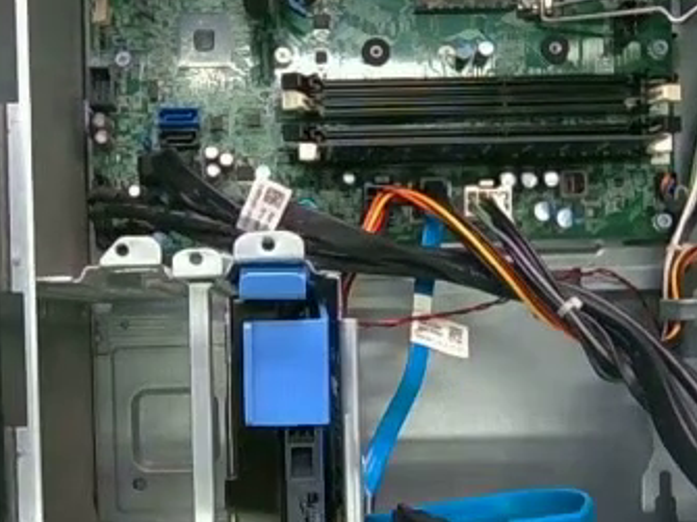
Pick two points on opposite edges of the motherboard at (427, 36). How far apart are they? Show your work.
Physical span ≈ 24.4 cm
Edges: (90, 36), (673, 36)
Apparent span = 673 − 90 = 583 px
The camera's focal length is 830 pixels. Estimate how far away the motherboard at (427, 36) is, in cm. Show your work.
Distance from the camera = focal length × physical span / apparent span = 830 × 24.4 / 583 = 34.7 cm
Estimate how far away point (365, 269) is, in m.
0.291
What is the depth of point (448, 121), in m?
0.340
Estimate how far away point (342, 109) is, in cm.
33.8
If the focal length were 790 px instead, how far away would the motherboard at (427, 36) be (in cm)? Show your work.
Distance from the camera = focal length × physical span / apparent span = 790 × 24.4 / 583 = 33.1 cm
